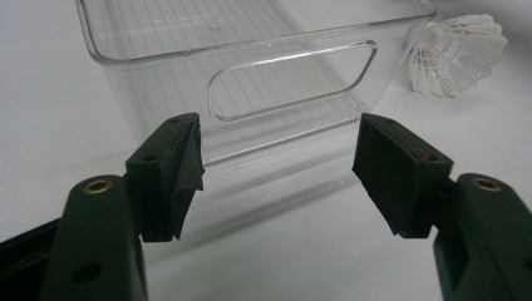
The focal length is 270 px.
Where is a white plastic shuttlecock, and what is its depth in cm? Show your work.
Pixel: (454, 57)
Edge pixels: (449, 19), (465, 89)
Size in pixels = sqrt((465 - 449)**2 + (89 - 19)**2) = 72 px
Real size ~ 5.7 cm
Depth = focal length * real size / size in pixels = 270 * 5.7 / 72 = 21.4 cm
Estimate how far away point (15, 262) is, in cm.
6.1
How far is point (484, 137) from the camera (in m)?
0.204
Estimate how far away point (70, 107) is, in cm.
17.3
